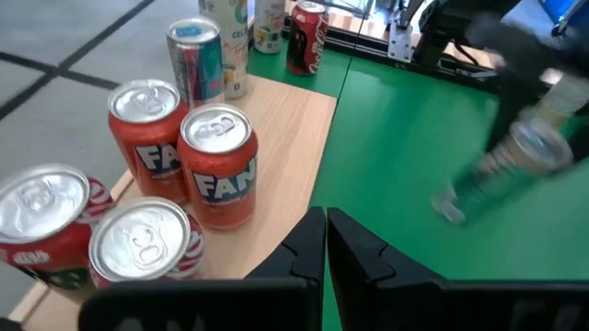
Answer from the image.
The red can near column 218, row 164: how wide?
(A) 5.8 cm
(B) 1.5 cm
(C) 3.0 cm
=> (A)
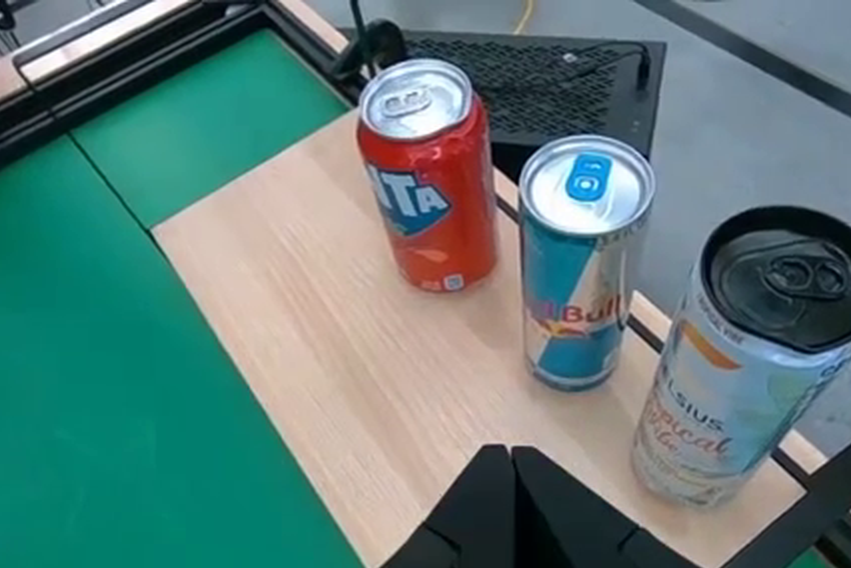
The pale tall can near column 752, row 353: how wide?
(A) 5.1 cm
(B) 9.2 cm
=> (A)
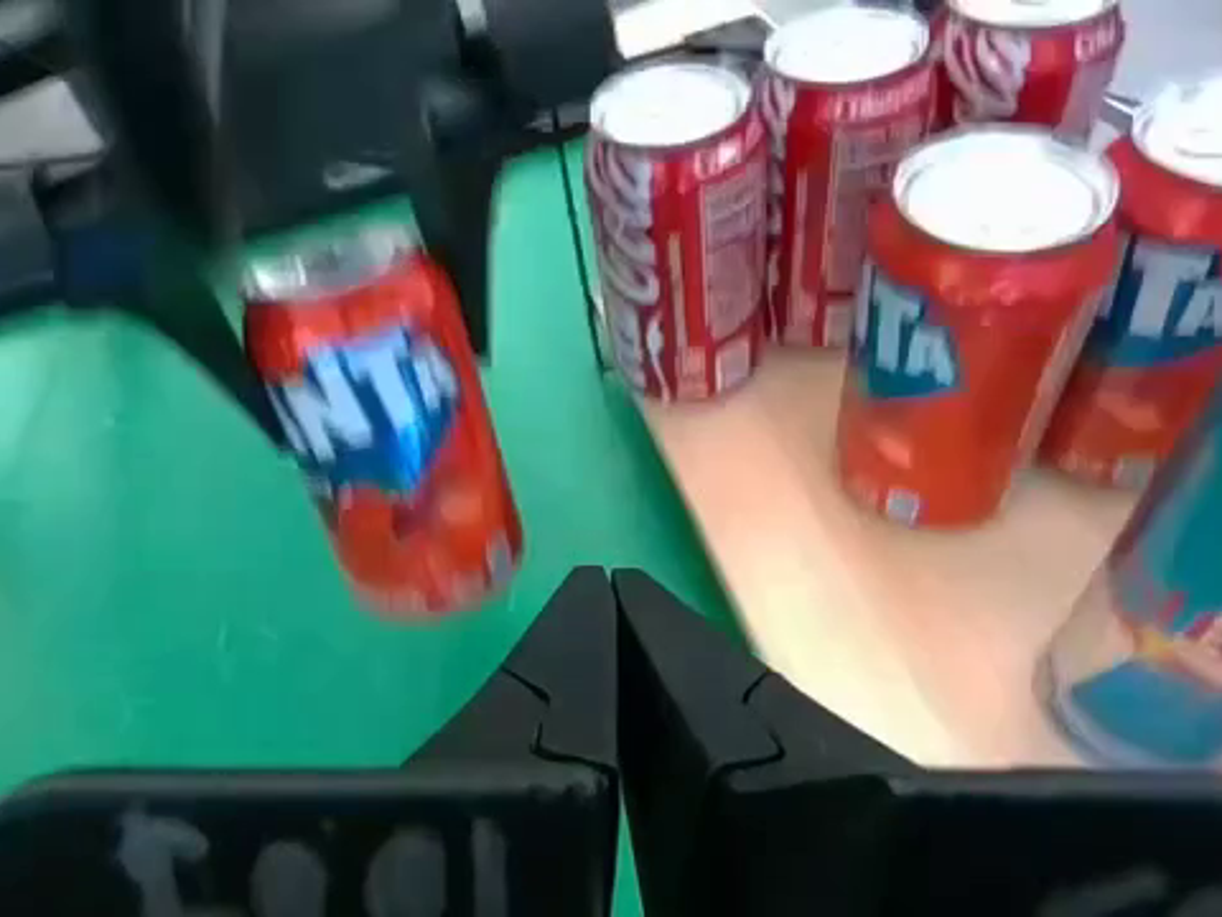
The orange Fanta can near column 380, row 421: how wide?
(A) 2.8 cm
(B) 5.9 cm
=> (B)
